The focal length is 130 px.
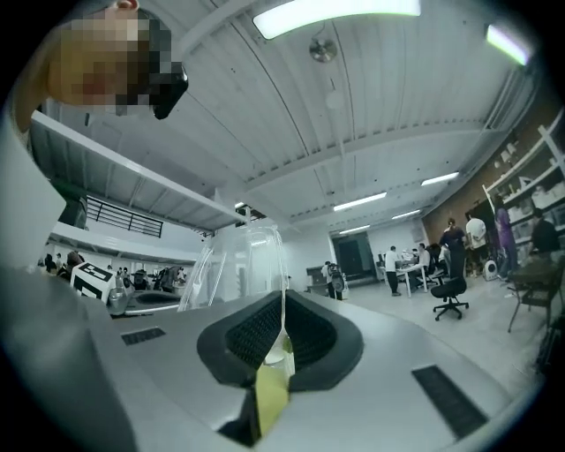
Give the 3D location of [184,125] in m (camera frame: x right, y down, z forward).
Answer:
(-1.171, -1.187, 1.156)

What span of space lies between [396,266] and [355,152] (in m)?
3.557

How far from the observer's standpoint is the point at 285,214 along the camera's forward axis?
3839mm

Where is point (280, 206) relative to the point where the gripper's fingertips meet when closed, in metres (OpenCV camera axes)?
(-0.067, -0.545, 3.293)

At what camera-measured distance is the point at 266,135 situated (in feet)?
5.030

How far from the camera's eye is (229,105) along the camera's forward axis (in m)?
1.086

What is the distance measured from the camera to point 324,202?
135.62 inches

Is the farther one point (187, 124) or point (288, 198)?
point (288, 198)

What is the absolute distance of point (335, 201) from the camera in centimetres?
345.8

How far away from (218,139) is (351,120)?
68.86 inches

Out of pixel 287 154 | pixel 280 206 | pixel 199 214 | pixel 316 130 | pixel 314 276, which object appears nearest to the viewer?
pixel 199 214

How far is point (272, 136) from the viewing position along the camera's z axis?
155.9 centimetres

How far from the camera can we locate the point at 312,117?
4.384ft

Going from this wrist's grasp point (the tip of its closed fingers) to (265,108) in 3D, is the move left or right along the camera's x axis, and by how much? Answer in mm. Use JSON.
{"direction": "left", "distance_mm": 190}

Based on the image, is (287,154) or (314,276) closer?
(287,154)

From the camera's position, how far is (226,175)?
1.918m

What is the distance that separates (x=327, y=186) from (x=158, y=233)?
7.509 meters

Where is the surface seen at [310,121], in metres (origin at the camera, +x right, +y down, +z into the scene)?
(0.336, -1.289, 1.396)

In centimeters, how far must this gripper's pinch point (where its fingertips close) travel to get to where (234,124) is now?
183.9

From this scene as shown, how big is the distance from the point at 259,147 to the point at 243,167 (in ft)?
1.526

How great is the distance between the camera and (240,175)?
2177 mm

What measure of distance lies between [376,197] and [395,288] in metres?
2.773

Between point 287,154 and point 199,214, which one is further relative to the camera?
point 287,154

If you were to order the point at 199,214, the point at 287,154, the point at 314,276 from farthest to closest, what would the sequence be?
1. the point at 314,276
2. the point at 287,154
3. the point at 199,214

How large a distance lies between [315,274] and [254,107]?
468.3cm

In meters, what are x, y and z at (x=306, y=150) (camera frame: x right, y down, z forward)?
(0.354, -1.124, 1.838)

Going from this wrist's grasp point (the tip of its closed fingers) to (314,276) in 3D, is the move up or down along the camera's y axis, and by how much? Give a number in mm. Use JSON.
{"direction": "down", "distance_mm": 1745}
